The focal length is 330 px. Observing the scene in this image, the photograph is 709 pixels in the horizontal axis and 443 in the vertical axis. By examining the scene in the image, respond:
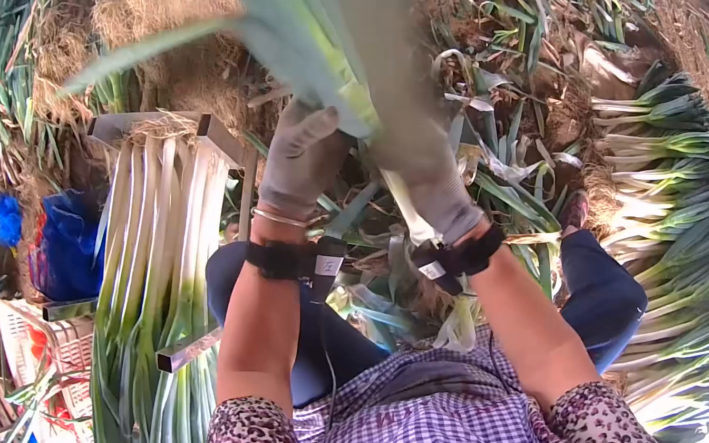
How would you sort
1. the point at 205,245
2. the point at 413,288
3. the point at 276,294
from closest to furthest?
the point at 276,294 < the point at 205,245 < the point at 413,288

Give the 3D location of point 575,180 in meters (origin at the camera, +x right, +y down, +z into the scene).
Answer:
(0.670, -0.115, 0.818)

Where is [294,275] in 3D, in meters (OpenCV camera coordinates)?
(-0.061, 0.054, 0.322)

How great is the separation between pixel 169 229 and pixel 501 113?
2.854 feet

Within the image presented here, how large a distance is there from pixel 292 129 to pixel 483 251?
218 millimetres

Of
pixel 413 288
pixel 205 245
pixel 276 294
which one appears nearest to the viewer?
pixel 276 294

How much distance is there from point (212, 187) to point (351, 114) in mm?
355

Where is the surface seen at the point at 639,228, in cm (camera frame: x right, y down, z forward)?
(91.3, 4.6, 74.9)

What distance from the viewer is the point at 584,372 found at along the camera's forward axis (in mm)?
231

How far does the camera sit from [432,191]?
30.1 cm

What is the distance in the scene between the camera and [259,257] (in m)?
0.30

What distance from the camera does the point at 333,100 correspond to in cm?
27.9

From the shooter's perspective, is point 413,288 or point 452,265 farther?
point 413,288

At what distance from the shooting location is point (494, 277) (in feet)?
0.99

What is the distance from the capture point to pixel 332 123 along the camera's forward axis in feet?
0.87

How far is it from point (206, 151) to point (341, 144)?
29.4 centimetres

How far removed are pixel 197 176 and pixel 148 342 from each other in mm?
284

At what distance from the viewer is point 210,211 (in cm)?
54.9

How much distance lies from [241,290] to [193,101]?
1.945ft

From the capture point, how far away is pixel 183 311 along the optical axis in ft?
1.48

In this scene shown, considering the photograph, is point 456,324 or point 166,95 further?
point 166,95

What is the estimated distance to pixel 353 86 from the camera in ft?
0.95
